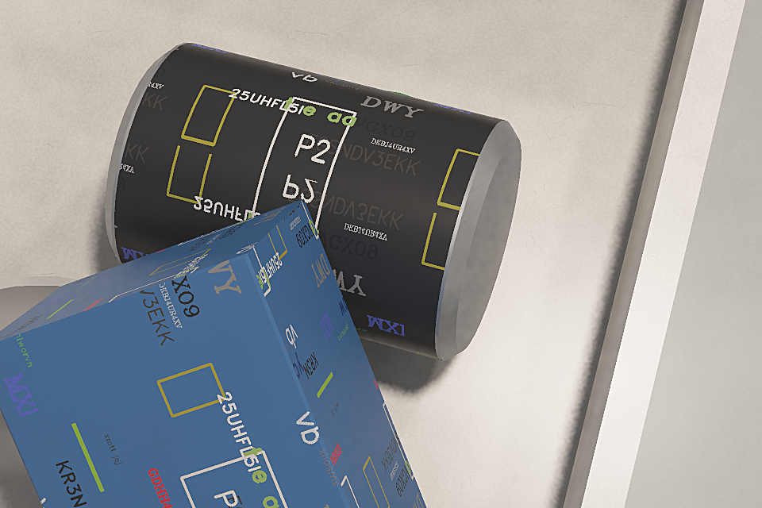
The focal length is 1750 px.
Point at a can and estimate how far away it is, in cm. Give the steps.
Pixel: (354, 170)
Endpoints: (112, 150), (505, 248)
Apparent size = sqrt((505 - 112)^2 + (248 - 150)^2) = 405 px
True size: about 12.5 cm
Depth = focal length * true size / apparent size = 1750 * 12.5 / 405 = 54.0 cm
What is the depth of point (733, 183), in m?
0.594
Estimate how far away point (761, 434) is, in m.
0.580
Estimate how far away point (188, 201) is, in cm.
50.6
